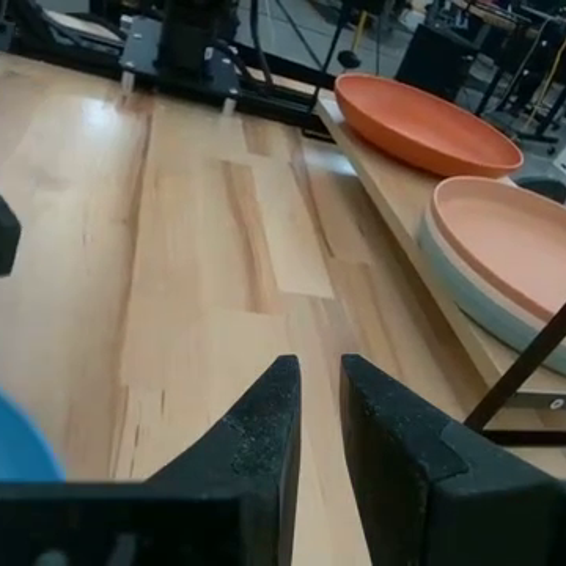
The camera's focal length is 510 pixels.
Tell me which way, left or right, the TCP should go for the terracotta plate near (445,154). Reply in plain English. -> Horizontally, the terracotta plate near (445,154) is offset from the gripper to the right.
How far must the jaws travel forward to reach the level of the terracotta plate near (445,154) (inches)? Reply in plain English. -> The fingertips would come level with the terracotta plate near (445,154) after a forward move of 13.7 inches.
